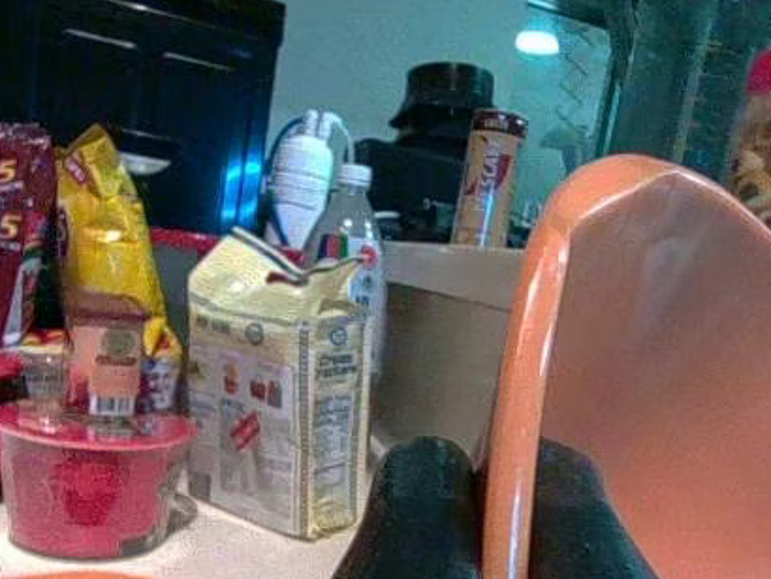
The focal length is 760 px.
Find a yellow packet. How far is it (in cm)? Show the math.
Pixel: (100, 213)
Opposite edges: (60, 259), (149, 236)
Span in the image = √((149 − 60)² + (259 − 236)²) = 92 px
True span ≈ 6.8 cm
Distance from the camera = focal length × true span / span in the image = 760 × 6.8 / 92 = 56.2 cm
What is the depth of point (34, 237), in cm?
55.4
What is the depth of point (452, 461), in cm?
8.5
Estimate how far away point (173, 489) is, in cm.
51.4
